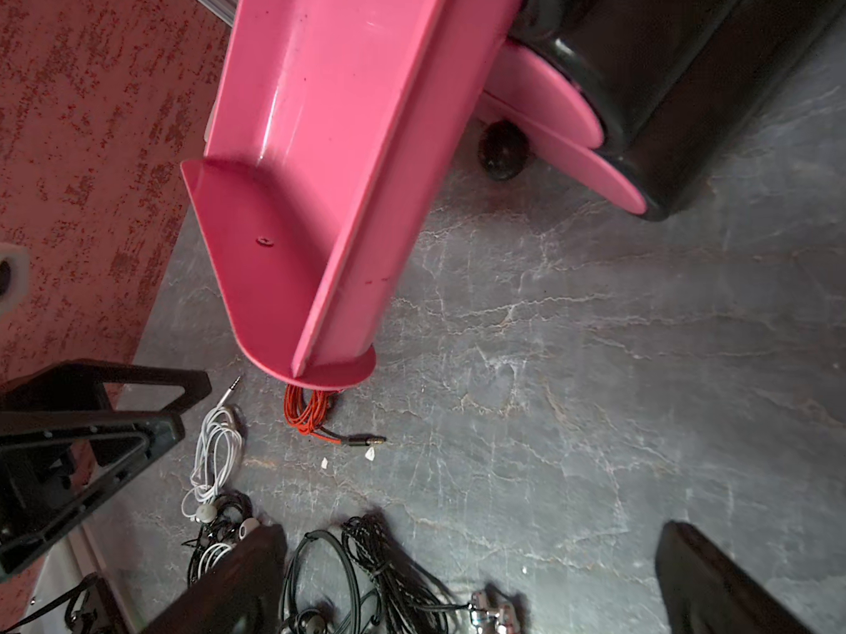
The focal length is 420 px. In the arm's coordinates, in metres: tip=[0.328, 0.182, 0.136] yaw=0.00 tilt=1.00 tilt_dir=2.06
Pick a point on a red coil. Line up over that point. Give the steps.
Red coil: pixel (311, 414)
Where the gripper would land: (629, 521)
Offset right in the image ≈ -0.209 m
Offset up in the image ≈ 0.057 m
Image right, in the arm's axes = (cos(yaw), sin(yaw)) = (cos(0.00), sin(0.00)) = (1.000, 0.000)
Image up, in the arm's axes = (-sin(yaw), cos(yaw)) = (0.000, 1.000)
Move = offset right × image right + offset up × image up = -0.209 × (1.000, 0.000) + 0.057 × (0.000, 1.000) = (-0.209, 0.057) m
Target = tip + move = (0.328, 0.182) + (-0.209, 0.057) = (0.119, 0.239) m
Length of the move = √((-0.209)² + 0.057²) = 0.217 m
Already lined up (within 0.02 m)? 0.217 ≥ 0.02, so no
